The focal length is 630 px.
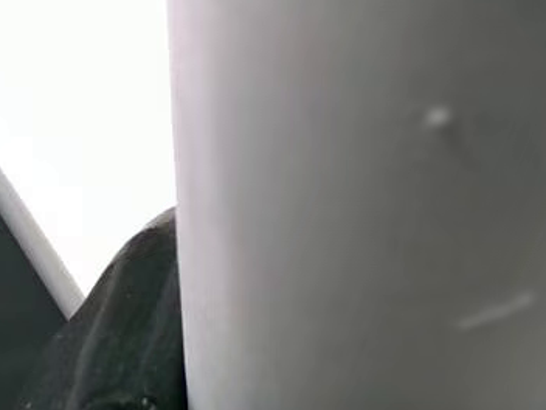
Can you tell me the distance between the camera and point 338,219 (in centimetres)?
5.7

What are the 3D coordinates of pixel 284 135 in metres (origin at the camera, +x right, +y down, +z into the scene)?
(0.001, -0.006, 0.055)

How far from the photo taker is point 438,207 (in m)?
0.055

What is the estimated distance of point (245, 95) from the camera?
0.056 m

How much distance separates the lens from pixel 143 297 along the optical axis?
0.215 ft

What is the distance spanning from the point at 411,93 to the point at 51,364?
0.043 metres

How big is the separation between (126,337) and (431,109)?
1.43 inches

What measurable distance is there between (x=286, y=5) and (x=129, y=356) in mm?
36

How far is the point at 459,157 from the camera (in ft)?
0.170

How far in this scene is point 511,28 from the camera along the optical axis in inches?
1.81

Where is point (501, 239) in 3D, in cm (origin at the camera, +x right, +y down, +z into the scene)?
(2.0, 0.3, 5.6)

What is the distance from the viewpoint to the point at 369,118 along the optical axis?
0.169 feet

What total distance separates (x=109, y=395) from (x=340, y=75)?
3.5 centimetres

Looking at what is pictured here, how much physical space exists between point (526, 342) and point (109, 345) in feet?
0.133

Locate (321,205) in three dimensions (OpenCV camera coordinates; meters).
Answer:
(0.004, 0.000, 0.057)

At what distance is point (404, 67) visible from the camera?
49 mm

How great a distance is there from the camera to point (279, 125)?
0.055 metres
